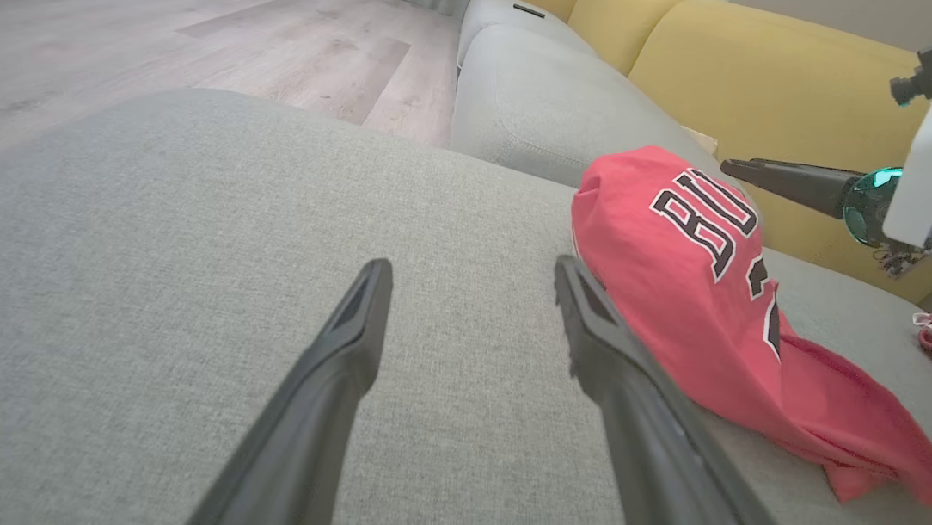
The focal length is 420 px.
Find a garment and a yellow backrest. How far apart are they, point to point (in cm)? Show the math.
Garment: at (666, 225), depth: about 25.5 cm
Yellow backrest: at (774, 83), depth: about 89.8 cm
Difference across the image: about 63.4 cm
Depth difference = 89.8 - 25.5 = 64.3 cm
Distance = sqrt(difference across the image^2 + depth difference^2) = sqrt(63.4^2 + 64.3^2) = 90.3 cm
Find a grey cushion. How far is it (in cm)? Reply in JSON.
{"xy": [147, 252], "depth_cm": 21.8}
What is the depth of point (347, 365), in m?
0.07
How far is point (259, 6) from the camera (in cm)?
193.7
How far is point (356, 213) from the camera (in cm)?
29.3
